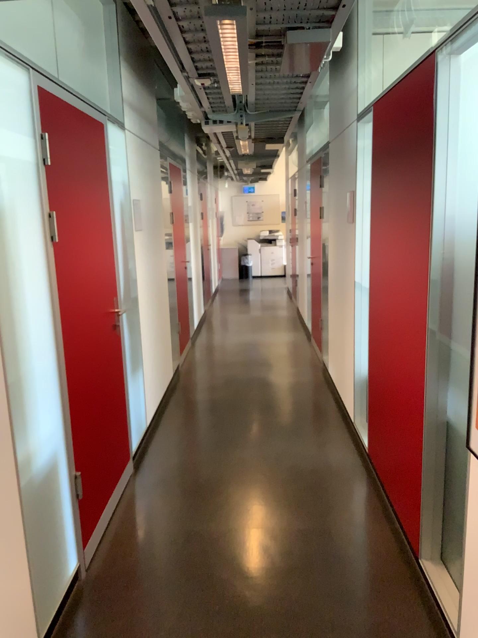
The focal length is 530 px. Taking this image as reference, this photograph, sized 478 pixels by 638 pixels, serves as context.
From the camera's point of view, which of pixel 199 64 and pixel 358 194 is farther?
pixel 358 194

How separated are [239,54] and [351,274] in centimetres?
185

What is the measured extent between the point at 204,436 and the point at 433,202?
2.44 metres

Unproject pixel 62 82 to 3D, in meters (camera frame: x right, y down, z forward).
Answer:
(-1.10, -1.44, 3.33)

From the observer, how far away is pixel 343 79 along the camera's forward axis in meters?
3.89

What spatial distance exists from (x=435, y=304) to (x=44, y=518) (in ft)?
5.68

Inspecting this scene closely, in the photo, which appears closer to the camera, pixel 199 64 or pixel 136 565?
pixel 136 565

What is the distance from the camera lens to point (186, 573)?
2391 millimetres

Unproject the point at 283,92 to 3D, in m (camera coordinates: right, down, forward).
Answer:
(0.28, -1.33, 3.23)

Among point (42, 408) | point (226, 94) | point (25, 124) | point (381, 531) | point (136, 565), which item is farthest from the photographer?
point (226, 94)

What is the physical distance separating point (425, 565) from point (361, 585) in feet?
0.94

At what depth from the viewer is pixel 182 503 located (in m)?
2.97

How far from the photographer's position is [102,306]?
284cm

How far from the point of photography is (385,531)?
2.64 metres

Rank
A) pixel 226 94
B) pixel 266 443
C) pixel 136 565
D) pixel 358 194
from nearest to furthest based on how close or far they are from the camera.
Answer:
1. pixel 136 565
2. pixel 226 94
3. pixel 358 194
4. pixel 266 443

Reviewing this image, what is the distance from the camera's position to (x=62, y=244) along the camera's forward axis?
7.42 feet

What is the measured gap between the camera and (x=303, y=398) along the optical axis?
14.8 feet

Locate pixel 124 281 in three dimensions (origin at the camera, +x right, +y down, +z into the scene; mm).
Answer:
(-738, -197, 3457)

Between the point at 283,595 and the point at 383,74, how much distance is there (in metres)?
2.96

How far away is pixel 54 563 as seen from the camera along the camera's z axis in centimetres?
209

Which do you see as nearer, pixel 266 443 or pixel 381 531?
pixel 381 531

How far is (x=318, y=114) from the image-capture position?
492 centimetres

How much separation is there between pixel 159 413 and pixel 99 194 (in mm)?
2080
